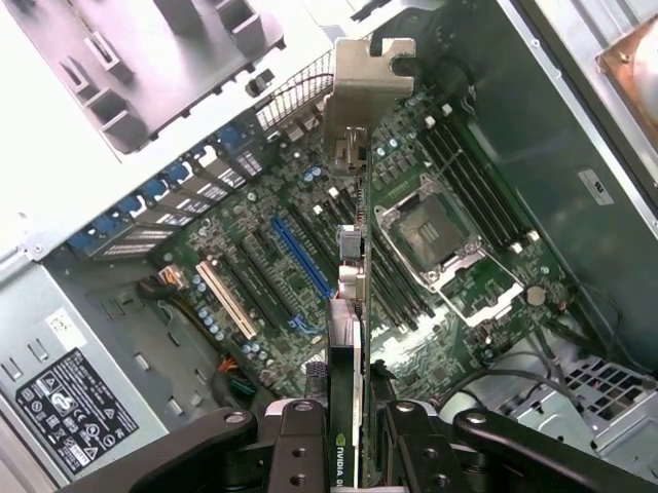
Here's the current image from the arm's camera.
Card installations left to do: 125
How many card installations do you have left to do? 125 installations
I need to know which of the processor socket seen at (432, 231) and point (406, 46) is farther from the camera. The processor socket seen at (432, 231)
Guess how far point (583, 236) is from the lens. 34.2 centimeters
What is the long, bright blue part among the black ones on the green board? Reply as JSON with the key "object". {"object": "expansion slot"}
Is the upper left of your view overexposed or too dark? Overexposed
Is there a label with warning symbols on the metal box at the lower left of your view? Yes, there is
